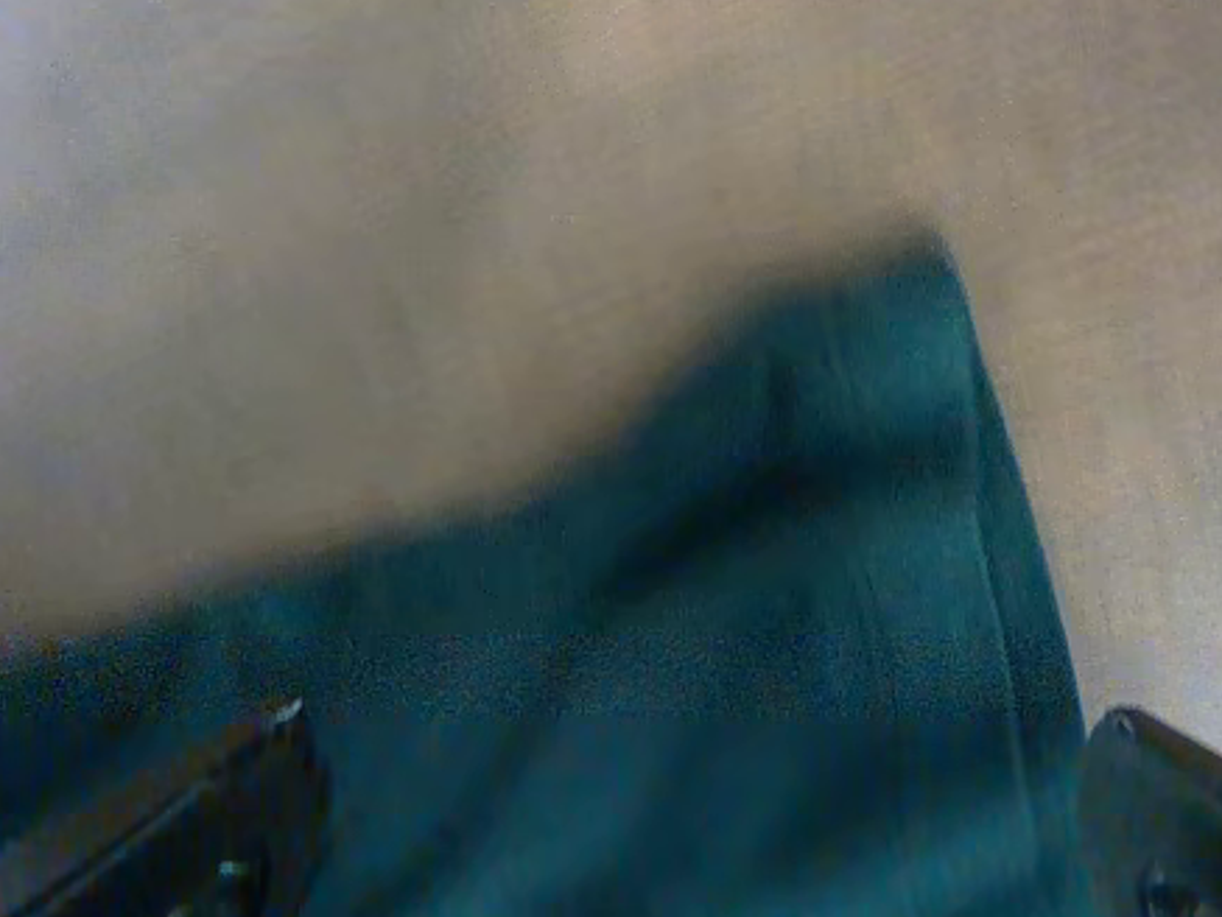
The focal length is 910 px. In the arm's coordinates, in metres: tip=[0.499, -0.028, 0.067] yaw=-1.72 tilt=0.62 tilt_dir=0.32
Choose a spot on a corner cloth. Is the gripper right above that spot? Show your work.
Corner cloth: at (764, 616)
Where the gripper would land: (821, 659)
Offset right in the image ≈ -0.011 m
Offset up in the image ≈ 0.007 m
Image right, in the arm's axes = (cos(yaw), sin(yaw)) = (cos(-1.72), sin(-1.72)) = (-0.149, -0.989)
Image up, in the arm's axes = (-sin(yaw), cos(yaw)) = (0.989, -0.149)
Move = offset right × image right + offset up × image up = -0.011 × (-0.149, -0.989) + 0.007 × (0.989, -0.149) = (0.009, 0.010) m
Goal = tip + move = (0.499, -0.028) + (0.009, 0.010) = (0.508, -0.018) m
Length of the move = √(0.009² + 0.010²) = 0.013 m
Lined up (within 0.02 m)? 0.013 < 0.02, so yes
